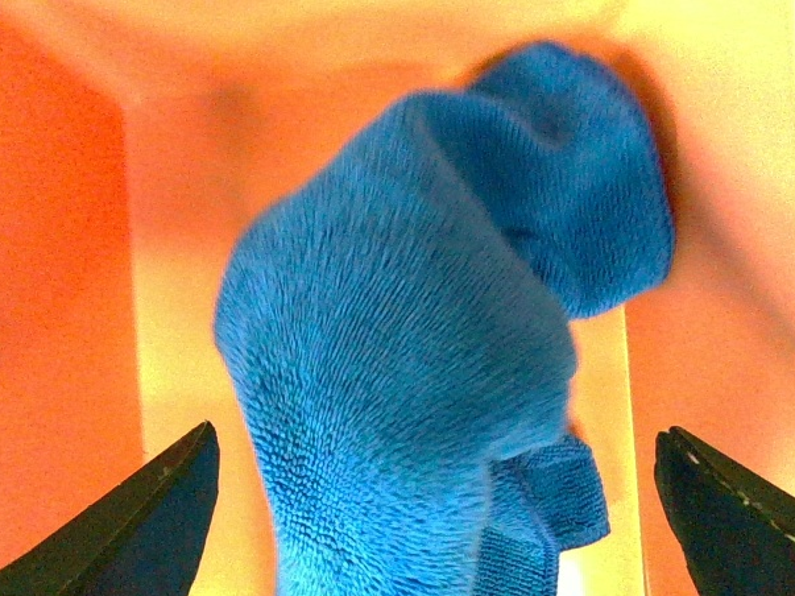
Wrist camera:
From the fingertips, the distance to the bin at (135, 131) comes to 207 mm.
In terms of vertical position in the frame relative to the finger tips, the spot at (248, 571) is further down.
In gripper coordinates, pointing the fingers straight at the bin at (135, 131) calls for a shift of 120 mm to the left and 28 mm up.
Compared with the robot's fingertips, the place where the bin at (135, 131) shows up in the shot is higher.
